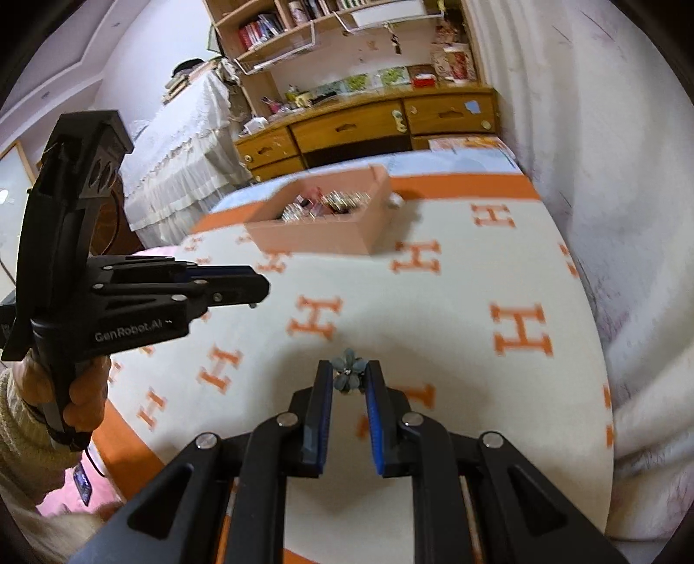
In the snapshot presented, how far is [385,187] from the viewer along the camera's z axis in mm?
284

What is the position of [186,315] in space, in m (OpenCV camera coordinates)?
(-0.074, 0.008, 0.106)

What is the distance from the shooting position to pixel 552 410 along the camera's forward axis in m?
0.121

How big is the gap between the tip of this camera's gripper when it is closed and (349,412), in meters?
0.057

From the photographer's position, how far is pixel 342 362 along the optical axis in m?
0.121

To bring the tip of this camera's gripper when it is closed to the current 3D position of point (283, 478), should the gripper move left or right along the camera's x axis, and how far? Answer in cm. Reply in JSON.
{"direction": "left", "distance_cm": 1.7}

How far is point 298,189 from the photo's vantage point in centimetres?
38.3

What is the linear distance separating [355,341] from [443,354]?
6.9cm

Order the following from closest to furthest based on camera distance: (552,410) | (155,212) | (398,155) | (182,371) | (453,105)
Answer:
(552,410) → (182,371) → (398,155) → (453,105) → (155,212)

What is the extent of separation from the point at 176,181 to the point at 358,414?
1.691m

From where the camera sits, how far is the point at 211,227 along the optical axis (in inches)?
19.27

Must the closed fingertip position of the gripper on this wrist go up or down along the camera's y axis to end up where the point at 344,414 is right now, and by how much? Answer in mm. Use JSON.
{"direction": "down", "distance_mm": 42}

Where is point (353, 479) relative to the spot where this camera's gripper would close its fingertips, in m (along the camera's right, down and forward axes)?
(0.002, 0.075, 0.008)

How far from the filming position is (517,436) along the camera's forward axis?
0.121 meters

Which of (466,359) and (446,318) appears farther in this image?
(446,318)

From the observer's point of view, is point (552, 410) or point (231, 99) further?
point (231, 99)

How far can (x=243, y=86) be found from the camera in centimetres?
100.7

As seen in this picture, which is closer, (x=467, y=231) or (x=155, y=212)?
(x=467, y=231)

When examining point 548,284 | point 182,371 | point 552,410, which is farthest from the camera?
point 182,371

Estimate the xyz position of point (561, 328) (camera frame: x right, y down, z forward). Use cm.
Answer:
(16.1, 2.2, 15.1)

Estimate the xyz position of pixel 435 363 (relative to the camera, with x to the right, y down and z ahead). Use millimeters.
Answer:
(60, 45, 174)

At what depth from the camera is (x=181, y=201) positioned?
1.338 m

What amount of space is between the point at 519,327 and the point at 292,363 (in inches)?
7.09

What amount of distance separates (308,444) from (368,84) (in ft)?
5.300

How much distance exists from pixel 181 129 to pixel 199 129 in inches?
8.27

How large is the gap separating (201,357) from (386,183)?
28.4 centimetres

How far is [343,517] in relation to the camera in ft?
0.395
